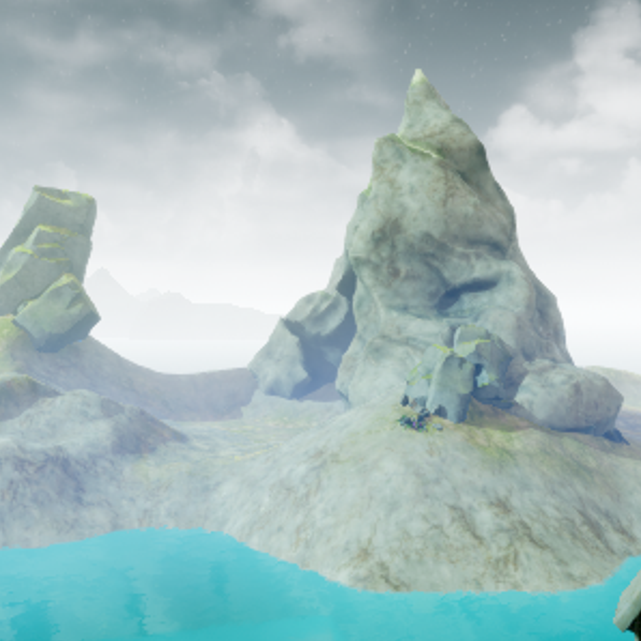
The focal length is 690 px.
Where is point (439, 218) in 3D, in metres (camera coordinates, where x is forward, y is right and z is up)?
(53.06, 9.10, 7.91)

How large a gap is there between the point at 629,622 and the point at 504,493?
29869mm

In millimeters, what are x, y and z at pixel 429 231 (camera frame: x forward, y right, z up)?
(52898, 8247, 6894)

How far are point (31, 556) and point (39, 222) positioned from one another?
139 feet

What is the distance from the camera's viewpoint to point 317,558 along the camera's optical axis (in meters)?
35.0

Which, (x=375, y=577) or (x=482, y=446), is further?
(x=482, y=446)

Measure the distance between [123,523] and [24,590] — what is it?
7700 millimetres

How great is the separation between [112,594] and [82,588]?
62.9 inches

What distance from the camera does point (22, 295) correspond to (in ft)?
220

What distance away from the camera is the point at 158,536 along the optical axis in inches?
1603

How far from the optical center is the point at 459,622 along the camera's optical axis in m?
30.9

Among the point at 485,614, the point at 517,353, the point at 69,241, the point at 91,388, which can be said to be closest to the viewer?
the point at 485,614

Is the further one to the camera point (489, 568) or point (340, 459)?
point (340, 459)

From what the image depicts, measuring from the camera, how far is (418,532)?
113ft

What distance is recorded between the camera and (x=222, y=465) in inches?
1804

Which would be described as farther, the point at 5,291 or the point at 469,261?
the point at 5,291

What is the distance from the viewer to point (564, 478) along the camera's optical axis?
39.6m

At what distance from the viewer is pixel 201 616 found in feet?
115

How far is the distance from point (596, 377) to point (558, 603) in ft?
64.1

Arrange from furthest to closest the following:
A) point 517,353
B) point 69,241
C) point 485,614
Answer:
point 69,241, point 517,353, point 485,614

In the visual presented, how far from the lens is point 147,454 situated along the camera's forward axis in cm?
4770

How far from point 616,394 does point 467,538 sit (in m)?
18.7

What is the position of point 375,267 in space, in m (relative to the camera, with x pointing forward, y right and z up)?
(53.61, 4.19, 4.15)
